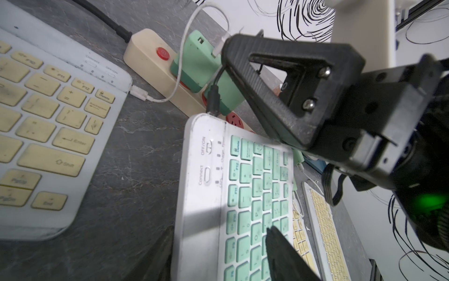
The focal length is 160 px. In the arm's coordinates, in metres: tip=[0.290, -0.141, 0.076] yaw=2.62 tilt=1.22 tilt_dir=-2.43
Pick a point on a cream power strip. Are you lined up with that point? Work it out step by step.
Cream power strip: at (148, 56)
Where the gripper would land, going straight down: (223, 231)
Error right in the picture ~ -0.072 m
Error up in the picture ~ 0.156 m
Picture right, in the arm's axes = (cos(yaw), sin(yaw)) = (cos(2.62), sin(2.62)) = (-0.867, 0.498)
Picture up, in the arm's axes = (-sin(yaw), cos(yaw)) = (-0.498, -0.867)
Move = error right * picture right + error up * picture up = -0.072 * (-0.867, 0.498) + 0.156 * (-0.498, -0.867) = (-0.015, -0.171) m
Target = tip + move = (0.290, -0.141) + (-0.015, -0.171) = (0.275, -0.312) m
Length of the move = sqrt((-0.015)**2 + (-0.171)**2) = 0.172 m
Lined up (within 0.02 m)? 0.172 >= 0.02, so no
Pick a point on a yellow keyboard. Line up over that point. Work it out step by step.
Yellow keyboard: at (334, 268)
Where the gripper would land, going straight down: (223, 231)
Error right in the picture ~ 0.377 m
Error up in the picture ~ -0.026 m
Picture right, in the arm's axes = (cos(yaw), sin(yaw)) = (cos(2.62), sin(2.62)) = (-0.867, 0.498)
Picture up, in the arm's axes = (-sin(yaw), cos(yaw)) = (-0.498, -0.867)
Move = error right * picture right + error up * picture up = 0.377 * (-0.867, 0.498) + (-0.026) * (-0.498, -0.867) = (-0.314, 0.210) m
Target = tip + move = (0.290, -0.141) + (-0.314, 0.210) = (-0.024, 0.069) m
Length of the move = sqrt((-0.314)**2 + 0.210**2) = 0.378 m
Lined up to begin with (within 0.02 m)? 0.378 >= 0.02, so no
